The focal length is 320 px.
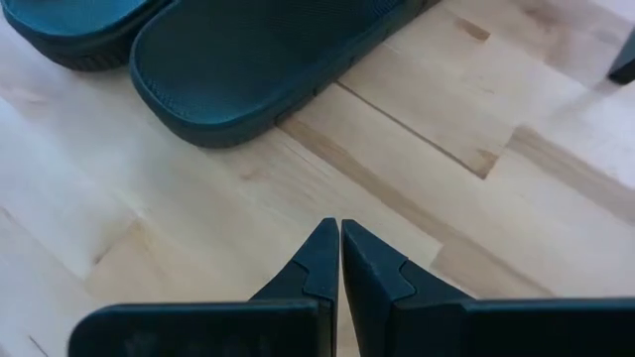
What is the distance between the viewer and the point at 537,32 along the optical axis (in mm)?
204

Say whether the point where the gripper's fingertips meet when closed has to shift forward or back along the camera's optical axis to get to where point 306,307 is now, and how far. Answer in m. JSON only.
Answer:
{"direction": "back", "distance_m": 0.074}

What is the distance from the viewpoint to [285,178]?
18.1 centimetres

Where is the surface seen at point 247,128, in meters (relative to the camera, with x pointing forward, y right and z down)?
(0.173, -0.037, -0.027)

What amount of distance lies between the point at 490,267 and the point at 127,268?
0.618ft

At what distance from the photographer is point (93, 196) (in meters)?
0.180

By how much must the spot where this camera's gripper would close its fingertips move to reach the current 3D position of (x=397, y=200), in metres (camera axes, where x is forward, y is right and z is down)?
(0.068, 0.033, -0.007)

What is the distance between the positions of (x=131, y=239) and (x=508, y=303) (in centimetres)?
18.2

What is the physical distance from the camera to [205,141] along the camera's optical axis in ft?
0.576

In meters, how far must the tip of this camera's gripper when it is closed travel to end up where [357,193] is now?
0.071

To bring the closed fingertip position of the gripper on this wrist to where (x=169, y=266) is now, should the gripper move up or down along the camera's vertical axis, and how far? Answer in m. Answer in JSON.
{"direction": "down", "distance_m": 0.027}

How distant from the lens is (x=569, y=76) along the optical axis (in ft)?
0.641

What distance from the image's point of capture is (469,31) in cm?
20.6

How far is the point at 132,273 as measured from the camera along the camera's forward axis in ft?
0.550

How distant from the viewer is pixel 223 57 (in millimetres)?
181

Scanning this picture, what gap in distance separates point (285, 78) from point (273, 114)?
0.83 inches

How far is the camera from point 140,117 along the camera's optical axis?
0.193 m

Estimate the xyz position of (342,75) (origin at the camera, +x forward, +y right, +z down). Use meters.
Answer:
(0.198, 0.016, -0.063)

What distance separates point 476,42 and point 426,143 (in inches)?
3.08

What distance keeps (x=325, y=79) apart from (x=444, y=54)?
7.9 cm

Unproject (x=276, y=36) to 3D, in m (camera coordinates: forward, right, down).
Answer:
(0.185, -0.023, -0.082)

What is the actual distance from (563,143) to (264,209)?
174 mm
